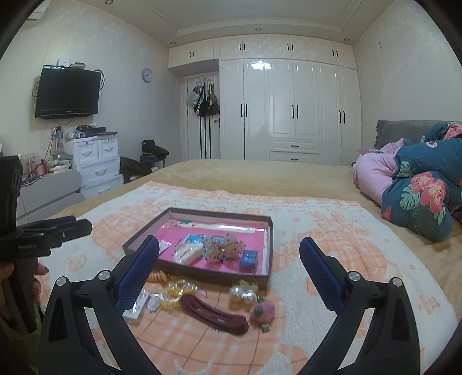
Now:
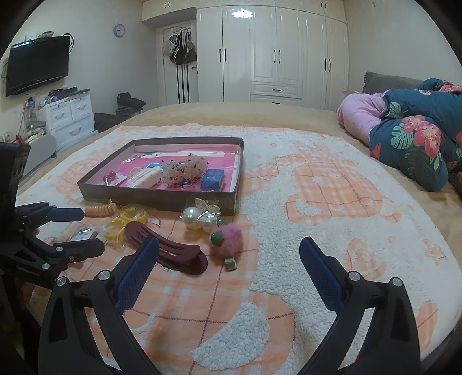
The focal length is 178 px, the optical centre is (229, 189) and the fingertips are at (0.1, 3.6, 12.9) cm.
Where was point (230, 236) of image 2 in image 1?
[267, 309]
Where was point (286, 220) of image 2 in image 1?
[306, 294]
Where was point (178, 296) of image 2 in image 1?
[229, 349]
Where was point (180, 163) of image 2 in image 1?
[216, 239]
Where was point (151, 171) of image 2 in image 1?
[195, 248]
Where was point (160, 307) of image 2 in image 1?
[216, 357]
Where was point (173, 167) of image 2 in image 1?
[213, 244]
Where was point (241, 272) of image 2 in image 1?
[273, 332]
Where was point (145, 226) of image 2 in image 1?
[196, 298]
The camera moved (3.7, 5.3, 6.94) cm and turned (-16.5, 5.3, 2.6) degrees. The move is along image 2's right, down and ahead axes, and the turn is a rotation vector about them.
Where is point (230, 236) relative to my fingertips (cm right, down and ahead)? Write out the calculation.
In image 1: (267, 309)
Lens distortion: too large to triangulate
Depth: about 17.0 cm
Right of the camera = (x - centre x) * depth / focal length = (230 - 229) * 17.0 / 178 = 0.1 cm
Down from the camera = (y - centre y) * depth / focal length = (236 - 189) * 17.0 / 178 = 4.5 cm
From the fingertips = (right, down, depth) - fingertips = (0.1, 4.5, 17.0) - (0.1, 3.6, 12.9) = (0.0, 0.9, 4.1) cm
Between the fingers? no
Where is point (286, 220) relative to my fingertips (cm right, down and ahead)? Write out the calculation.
In image 1: (306, 294)
Lens distortion: too large to triangulate
Depth: about 22.1 cm
Right of the camera: about 7.4 cm
Down from the camera: about 4.0 cm
From the fingertips = (right, down, depth) - fingertips = (7.4, 4.0, 22.1) - (0.1, 3.6, 12.9) = (7.3, 0.4, 9.2) cm
Between the fingers? no
